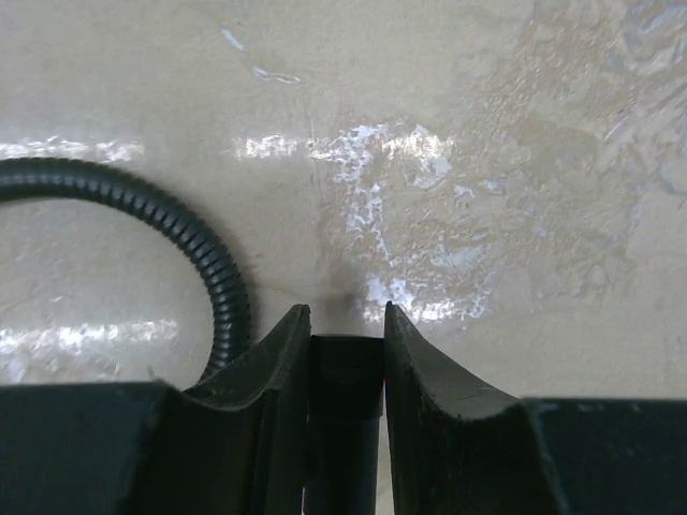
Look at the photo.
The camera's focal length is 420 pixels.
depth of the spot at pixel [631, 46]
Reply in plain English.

I'd estimate 173 millimeters.

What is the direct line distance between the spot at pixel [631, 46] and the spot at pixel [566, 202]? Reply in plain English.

approx 68 millimeters

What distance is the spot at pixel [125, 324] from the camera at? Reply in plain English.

The depth is 160 millimeters.

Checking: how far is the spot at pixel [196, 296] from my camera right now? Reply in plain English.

It's about 162 millimeters away.

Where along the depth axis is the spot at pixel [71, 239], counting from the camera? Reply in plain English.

Maybe 152 millimeters.

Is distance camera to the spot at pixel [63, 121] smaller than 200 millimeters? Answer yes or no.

yes

